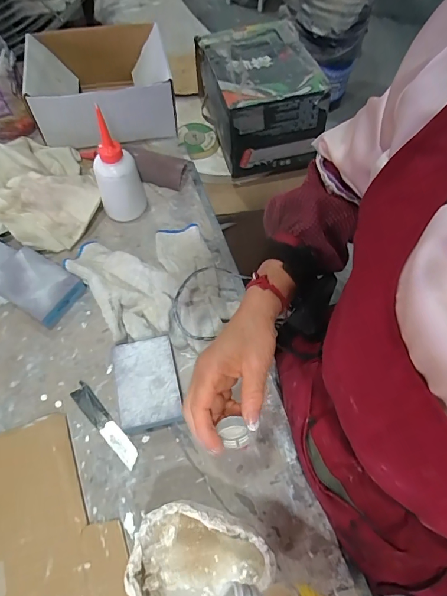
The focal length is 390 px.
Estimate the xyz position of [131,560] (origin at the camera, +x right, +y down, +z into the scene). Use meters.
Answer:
(-0.073, 0.209, 0.313)

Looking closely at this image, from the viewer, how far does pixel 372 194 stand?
0.803 feet

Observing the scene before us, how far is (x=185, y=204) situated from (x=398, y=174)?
41.7 centimetres

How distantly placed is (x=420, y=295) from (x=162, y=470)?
345 mm

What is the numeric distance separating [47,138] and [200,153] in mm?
395

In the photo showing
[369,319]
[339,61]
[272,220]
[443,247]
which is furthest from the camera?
[339,61]

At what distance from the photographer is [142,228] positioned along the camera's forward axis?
569mm

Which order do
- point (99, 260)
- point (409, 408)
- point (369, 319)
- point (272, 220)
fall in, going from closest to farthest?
point (409, 408)
point (369, 319)
point (272, 220)
point (99, 260)

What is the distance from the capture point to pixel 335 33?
1650 mm

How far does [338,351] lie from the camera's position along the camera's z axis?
0.928 ft

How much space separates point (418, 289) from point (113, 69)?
0.73 m

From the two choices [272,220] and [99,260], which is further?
[99,260]

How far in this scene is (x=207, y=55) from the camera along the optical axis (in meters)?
0.84

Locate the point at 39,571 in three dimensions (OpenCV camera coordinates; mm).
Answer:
(-176, 261, 375)

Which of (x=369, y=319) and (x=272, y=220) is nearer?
(x=369, y=319)

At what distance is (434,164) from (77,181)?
0.49 m

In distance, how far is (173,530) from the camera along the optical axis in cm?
35.2

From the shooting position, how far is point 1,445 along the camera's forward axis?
424mm

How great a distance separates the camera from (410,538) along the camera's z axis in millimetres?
324

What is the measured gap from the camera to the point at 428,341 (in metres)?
0.17

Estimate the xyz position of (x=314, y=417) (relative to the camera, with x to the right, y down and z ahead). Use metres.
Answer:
(0.090, 0.118, 0.383)

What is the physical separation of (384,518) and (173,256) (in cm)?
37.7

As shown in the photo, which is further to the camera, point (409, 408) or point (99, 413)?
point (99, 413)
